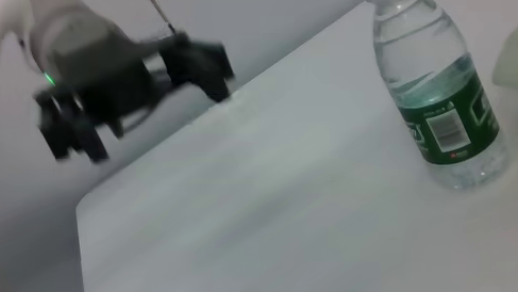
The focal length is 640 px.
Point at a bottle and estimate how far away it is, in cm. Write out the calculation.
Position in the image: (435, 96)
Opposite edges: (388, 91), (468, 51)
Size in the image = sqrt((468 - 388)^2 + (91 - 51)^2) = 89 px
True size ≈ 5.9 cm
Depth = focal length * true size / size in the image = 640 * 5.9 / 89 = 42.4 cm
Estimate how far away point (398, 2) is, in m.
0.419
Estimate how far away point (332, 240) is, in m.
0.518
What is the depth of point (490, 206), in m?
0.456
